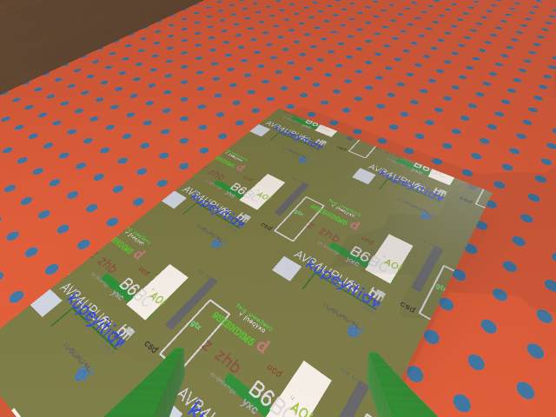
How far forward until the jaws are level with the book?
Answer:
Roughly 2.8 inches ahead of the tips.
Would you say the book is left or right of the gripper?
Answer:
Left, that's it.
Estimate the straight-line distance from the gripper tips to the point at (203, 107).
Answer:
The gap is 9.9 inches.
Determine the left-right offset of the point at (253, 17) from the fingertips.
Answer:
1.3 inches to the left to line up with the point at (253, 17).
